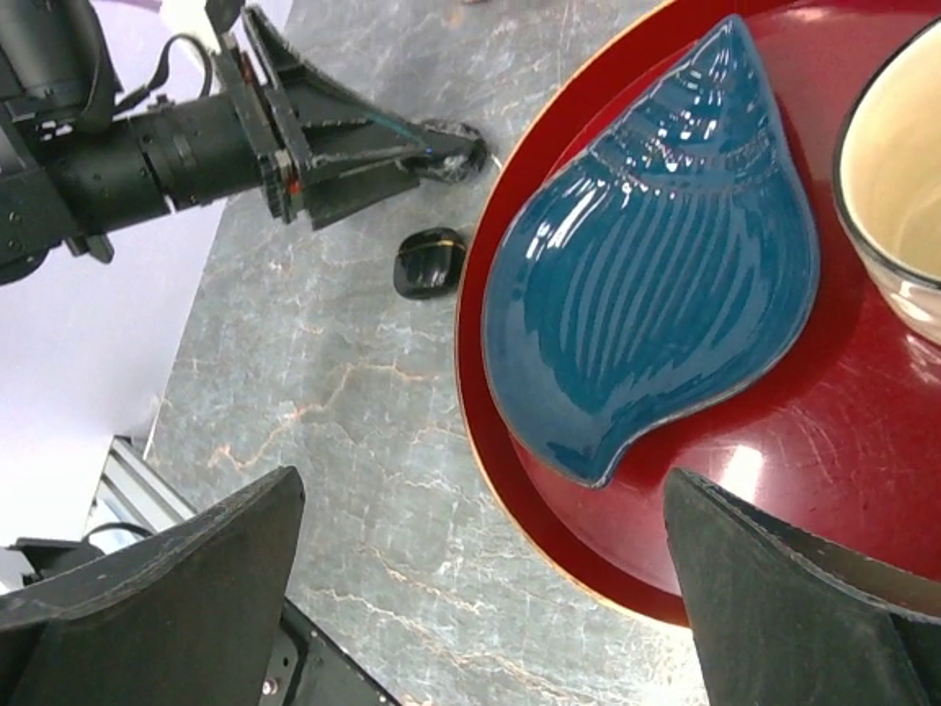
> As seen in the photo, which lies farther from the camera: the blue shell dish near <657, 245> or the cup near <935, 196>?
blue shell dish
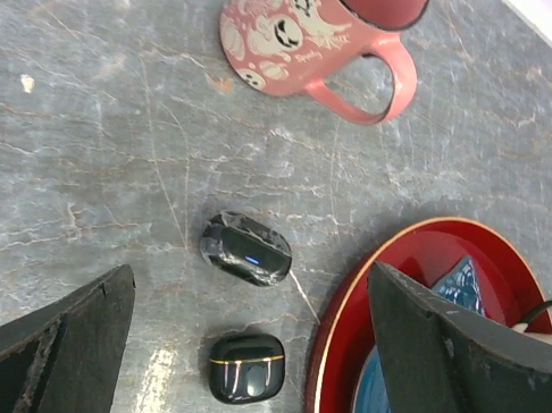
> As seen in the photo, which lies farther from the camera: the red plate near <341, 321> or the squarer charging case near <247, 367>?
red plate
